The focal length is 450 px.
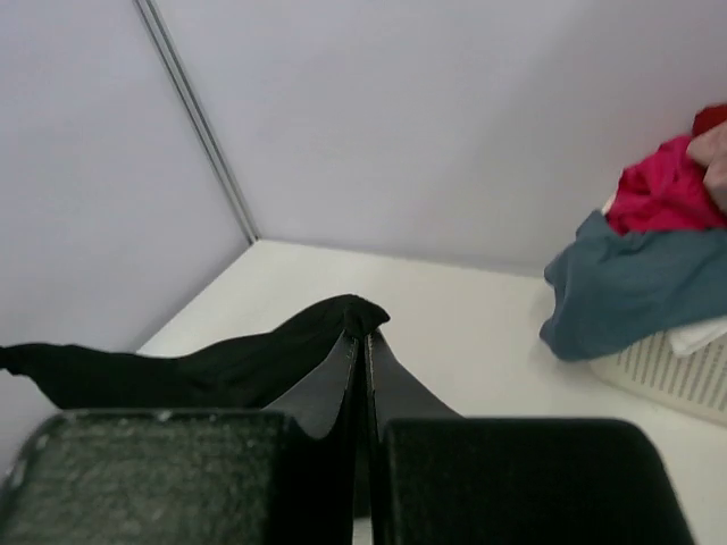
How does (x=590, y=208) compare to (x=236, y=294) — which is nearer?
(x=590, y=208)

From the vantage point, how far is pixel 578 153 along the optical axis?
0.668 metres

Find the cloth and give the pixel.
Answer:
[227, 363]

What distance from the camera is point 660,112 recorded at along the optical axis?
58.5 cm

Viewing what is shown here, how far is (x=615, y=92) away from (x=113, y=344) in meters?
1.002

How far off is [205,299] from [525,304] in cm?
69.7

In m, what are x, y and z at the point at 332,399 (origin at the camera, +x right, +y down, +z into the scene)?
(-0.007, 0.023, 0.083)

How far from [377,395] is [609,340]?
490 millimetres

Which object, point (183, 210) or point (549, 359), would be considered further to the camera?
point (183, 210)

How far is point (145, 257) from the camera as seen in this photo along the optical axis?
95.1 cm

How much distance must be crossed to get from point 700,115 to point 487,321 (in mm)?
409

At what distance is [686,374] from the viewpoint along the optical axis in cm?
51.0

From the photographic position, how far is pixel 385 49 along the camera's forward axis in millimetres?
708

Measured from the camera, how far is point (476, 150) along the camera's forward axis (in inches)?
29.27

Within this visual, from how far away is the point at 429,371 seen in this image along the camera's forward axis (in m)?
0.706

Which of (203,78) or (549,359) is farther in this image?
(203,78)

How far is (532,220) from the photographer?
2.548 ft

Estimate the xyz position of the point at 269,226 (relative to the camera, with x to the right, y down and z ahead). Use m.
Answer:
(-0.254, -0.126, 1.141)
